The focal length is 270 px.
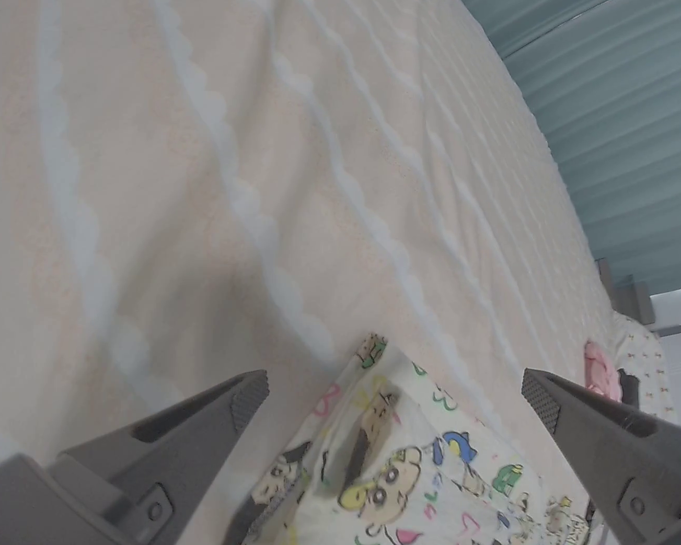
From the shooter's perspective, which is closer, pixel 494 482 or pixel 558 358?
pixel 494 482

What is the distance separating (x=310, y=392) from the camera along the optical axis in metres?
0.138

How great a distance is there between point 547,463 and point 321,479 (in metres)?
0.382

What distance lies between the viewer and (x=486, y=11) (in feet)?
2.386

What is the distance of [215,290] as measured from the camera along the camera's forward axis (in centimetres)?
12.0

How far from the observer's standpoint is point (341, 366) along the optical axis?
15.1cm

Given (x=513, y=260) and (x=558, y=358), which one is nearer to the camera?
(x=513, y=260)

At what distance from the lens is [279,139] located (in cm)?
15.0

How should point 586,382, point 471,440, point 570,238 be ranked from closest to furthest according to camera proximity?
point 471,440 < point 586,382 < point 570,238

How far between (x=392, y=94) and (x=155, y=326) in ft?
0.862

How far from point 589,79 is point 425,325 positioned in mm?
1379

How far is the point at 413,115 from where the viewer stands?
24.0cm

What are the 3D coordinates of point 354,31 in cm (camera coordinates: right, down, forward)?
(0.3, -25.0, 21.9)

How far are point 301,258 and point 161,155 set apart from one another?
87mm

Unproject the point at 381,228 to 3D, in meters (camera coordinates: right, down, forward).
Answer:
(0.028, -0.030, 0.184)

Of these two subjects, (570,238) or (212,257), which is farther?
(570,238)

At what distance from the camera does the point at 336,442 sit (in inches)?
4.80

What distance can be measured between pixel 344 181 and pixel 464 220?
0.150 meters

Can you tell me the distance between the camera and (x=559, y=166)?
994mm

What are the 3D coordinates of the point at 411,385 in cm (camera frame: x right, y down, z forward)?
(4.0, 6.8, 15.3)

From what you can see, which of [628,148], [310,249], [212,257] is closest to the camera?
[212,257]

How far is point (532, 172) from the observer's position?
1.654ft

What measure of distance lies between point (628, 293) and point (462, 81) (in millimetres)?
1774
